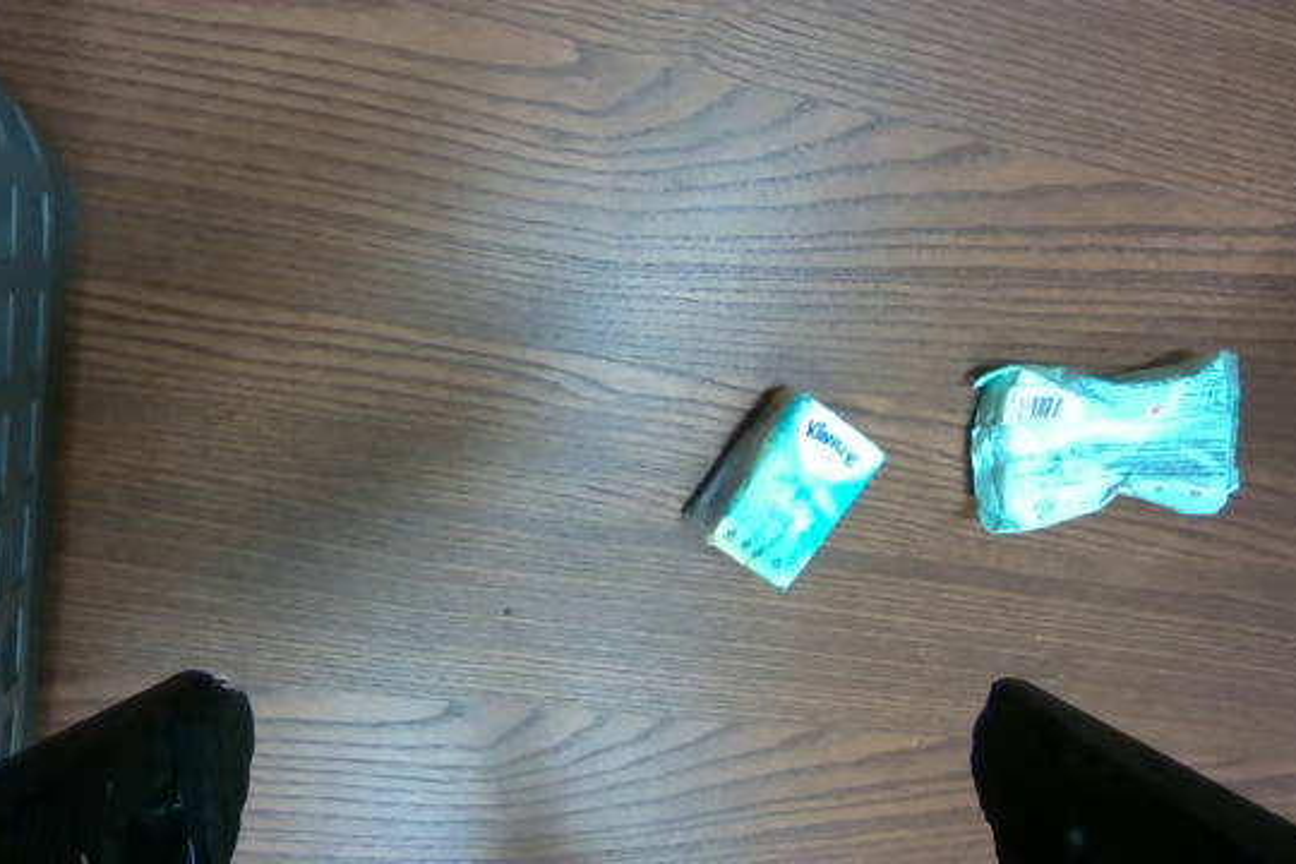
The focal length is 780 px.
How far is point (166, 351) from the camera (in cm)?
30.4
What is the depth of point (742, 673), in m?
0.370
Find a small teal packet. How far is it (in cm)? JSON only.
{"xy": [790, 476], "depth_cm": 32.4}
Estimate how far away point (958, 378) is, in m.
0.359
